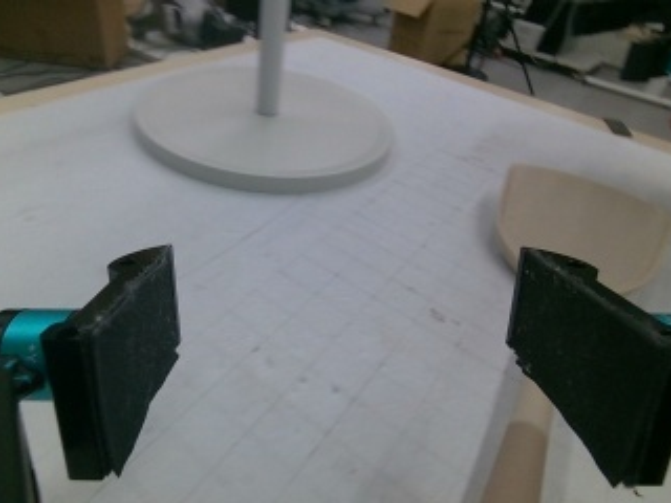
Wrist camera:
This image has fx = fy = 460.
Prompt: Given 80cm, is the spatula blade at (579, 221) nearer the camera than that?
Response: yes

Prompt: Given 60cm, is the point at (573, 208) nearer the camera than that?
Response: yes

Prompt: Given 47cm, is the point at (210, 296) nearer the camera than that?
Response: yes

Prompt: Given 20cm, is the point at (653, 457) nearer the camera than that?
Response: yes

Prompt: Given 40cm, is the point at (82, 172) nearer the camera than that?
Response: yes

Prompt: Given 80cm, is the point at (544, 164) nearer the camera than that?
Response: yes

